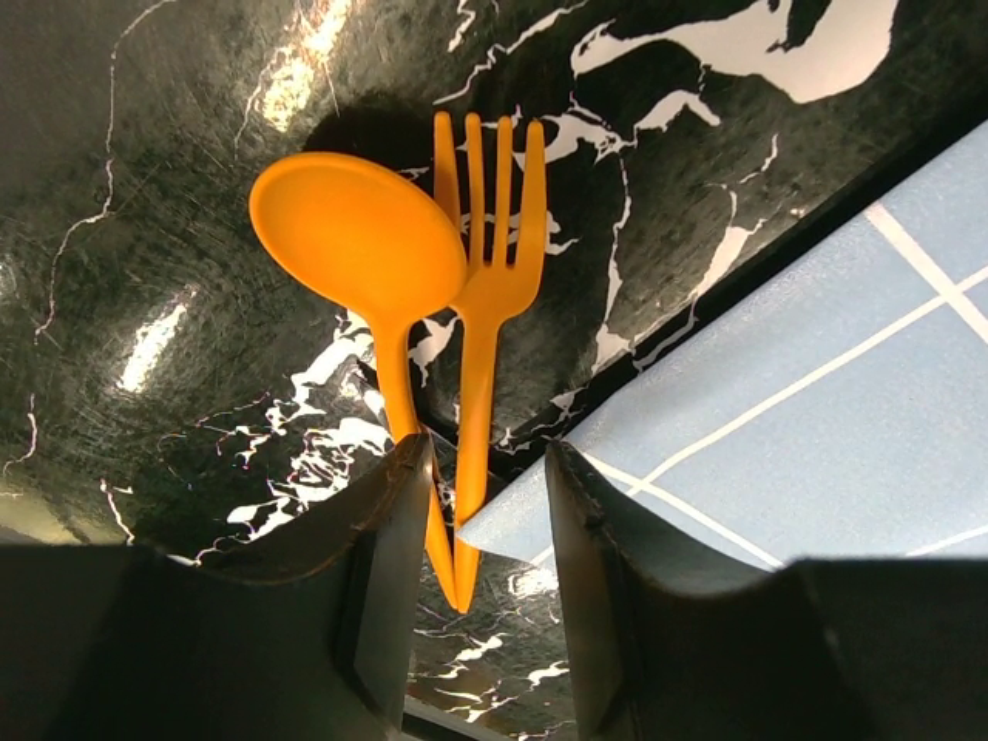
1. If the wrist rolled 180 degrees so the camera is upside down, would the orange spoon at <348, 227> show up to the right or left of the fork at <499, 292>?
right
2. If this photo were mirrored horizontally, which would appear on the left, the fork at <499, 292> or the orange spoon at <348, 227>?
the fork
